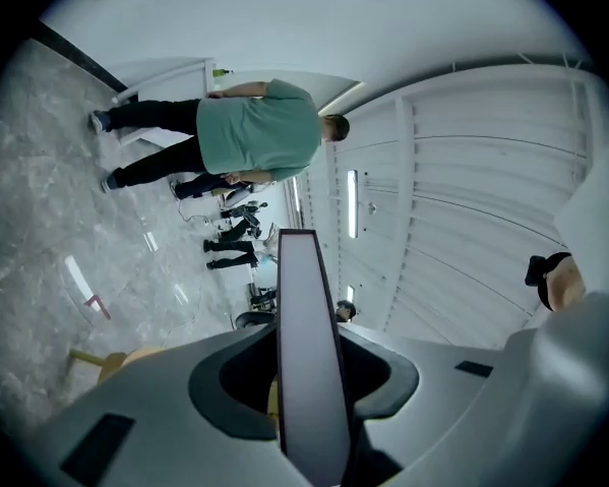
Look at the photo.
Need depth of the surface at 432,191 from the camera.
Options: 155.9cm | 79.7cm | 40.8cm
155.9cm

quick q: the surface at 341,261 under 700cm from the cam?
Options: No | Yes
Yes

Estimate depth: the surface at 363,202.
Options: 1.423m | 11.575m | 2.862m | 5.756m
2.862m

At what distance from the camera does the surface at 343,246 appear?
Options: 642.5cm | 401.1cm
401.1cm

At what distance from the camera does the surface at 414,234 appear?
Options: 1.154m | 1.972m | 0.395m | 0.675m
1.972m

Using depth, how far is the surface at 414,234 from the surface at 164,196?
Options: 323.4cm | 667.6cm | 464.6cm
323.4cm

